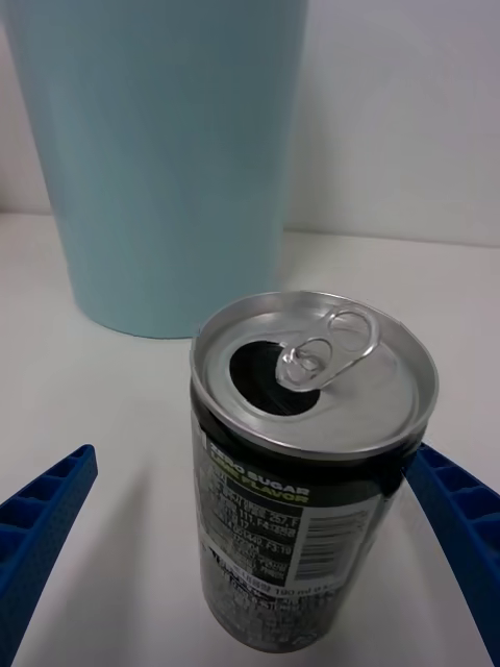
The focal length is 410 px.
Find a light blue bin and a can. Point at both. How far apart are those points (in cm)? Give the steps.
Light blue bin: pixel (164, 163), depth ≈ 19.1 cm
Can: pixel (299, 434), depth ≈ 7.4 cm
Difference across the image ≈ 11.0 cm
Depth difference = 19.1 - 7.4 = 11.7 cm
Total distance = √(difference across the image² + depth difference²) = √(11.0² + 11.7²) = 16.1 cm
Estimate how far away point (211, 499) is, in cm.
9.3
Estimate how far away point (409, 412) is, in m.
0.080
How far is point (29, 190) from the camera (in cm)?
40.2
